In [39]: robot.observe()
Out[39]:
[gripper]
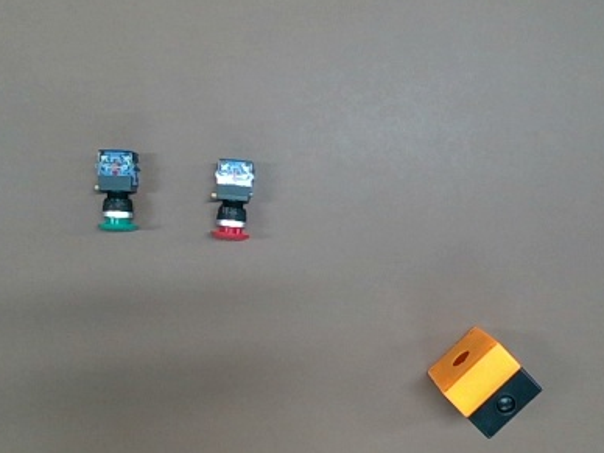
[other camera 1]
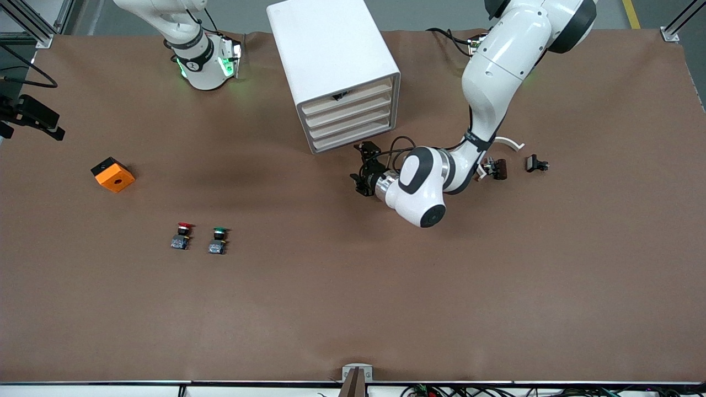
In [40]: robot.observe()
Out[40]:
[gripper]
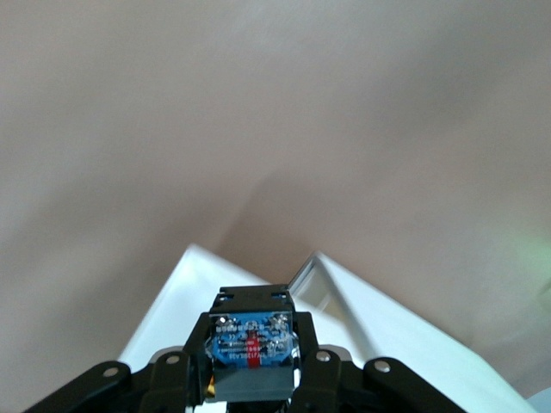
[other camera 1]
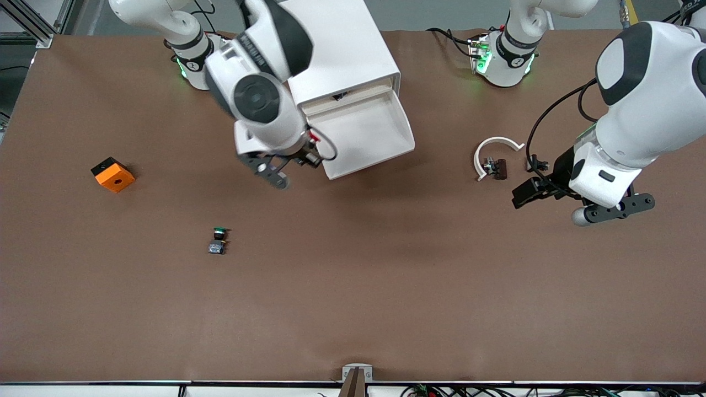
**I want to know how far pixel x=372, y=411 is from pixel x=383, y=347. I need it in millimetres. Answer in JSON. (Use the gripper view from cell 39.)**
{"answer_mm": 72}

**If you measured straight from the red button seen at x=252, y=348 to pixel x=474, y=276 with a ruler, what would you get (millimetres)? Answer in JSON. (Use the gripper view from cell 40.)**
{"answer_mm": 496}

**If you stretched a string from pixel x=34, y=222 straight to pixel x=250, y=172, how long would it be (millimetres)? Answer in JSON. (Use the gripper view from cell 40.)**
{"answer_mm": 271}

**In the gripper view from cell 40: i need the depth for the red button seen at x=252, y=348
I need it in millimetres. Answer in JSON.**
{"answer_mm": 133}

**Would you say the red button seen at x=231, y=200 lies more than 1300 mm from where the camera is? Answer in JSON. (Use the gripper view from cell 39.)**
{"answer": false}

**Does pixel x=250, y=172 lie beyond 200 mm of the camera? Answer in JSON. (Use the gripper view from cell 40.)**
{"answer": true}

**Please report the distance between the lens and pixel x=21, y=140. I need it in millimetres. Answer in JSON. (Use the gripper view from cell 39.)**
{"answer_mm": 624}

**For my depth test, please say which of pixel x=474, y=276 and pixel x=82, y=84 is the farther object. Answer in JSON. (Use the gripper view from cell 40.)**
{"answer": "pixel x=474, y=276"}

